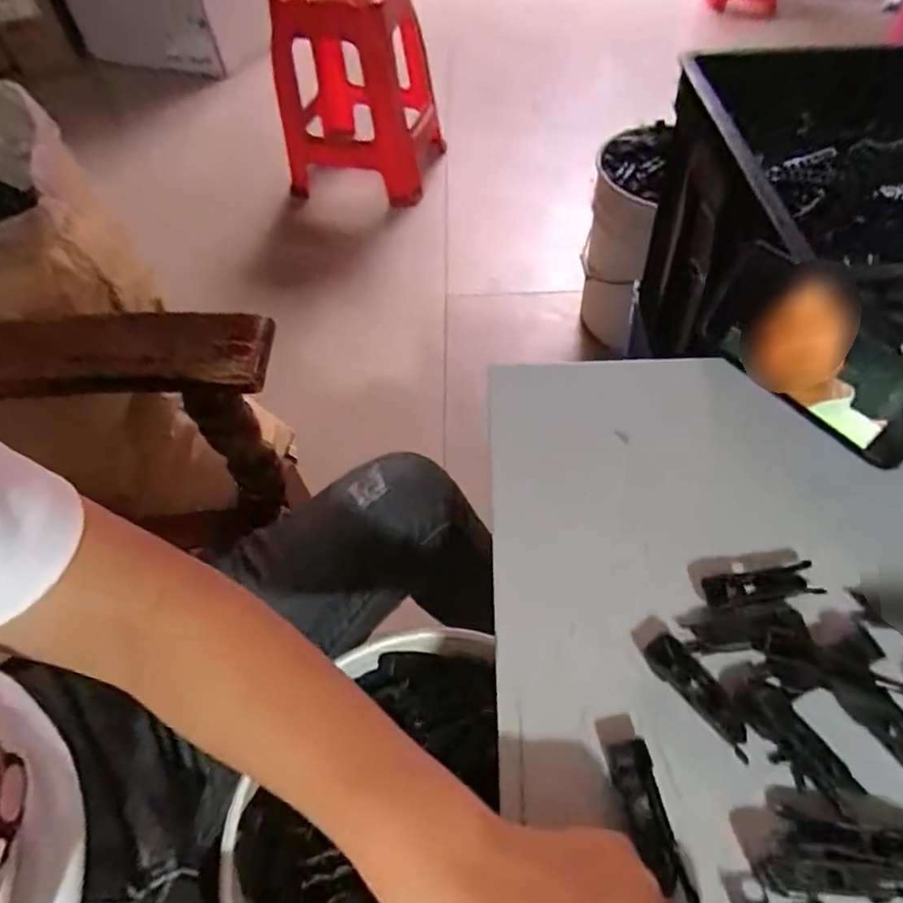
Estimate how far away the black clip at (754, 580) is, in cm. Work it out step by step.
Opposite edges: (700, 582), (825, 591)
True size ≈ 7.1 cm
Size in pixels = √((825 − 700)² + (591 − 582)²) = 125 px
Focal length ≈ 600 px
Depth = focal length × true size / size in pixels = 600 × 7.1 / 125 = 34.1 cm
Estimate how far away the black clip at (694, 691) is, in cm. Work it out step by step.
Opposite edges: (649, 641), (747, 739)
True size ≈ 7.1 cm
Size in pixels = √((747 − 649)² + (739 − 641)²) = 139 px
Depth = focal length × true size / size in pixels = 600 × 7.1 / 139 = 30.6 cm
